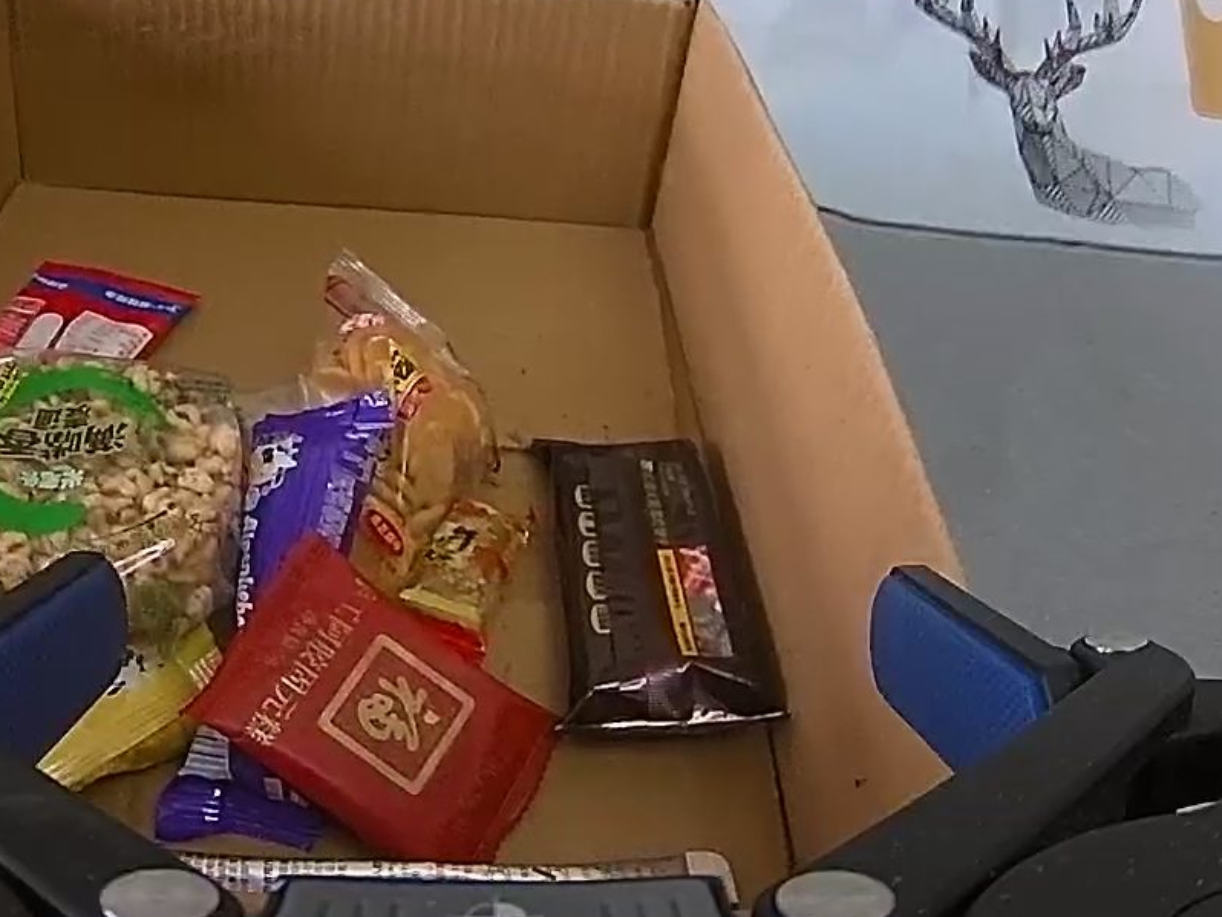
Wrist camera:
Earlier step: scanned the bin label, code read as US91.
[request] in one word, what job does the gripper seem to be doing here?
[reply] Picking
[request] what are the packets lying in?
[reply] an open cardboard box
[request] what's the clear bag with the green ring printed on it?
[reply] It's a see-through bag of puffed, pale grain-like snacks.
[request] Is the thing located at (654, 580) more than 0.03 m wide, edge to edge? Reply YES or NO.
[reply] YES.
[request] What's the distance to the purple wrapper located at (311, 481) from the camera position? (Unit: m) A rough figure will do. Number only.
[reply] 0.28
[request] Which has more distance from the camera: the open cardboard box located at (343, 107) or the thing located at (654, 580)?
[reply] open cardboard box
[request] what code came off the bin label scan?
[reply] US91
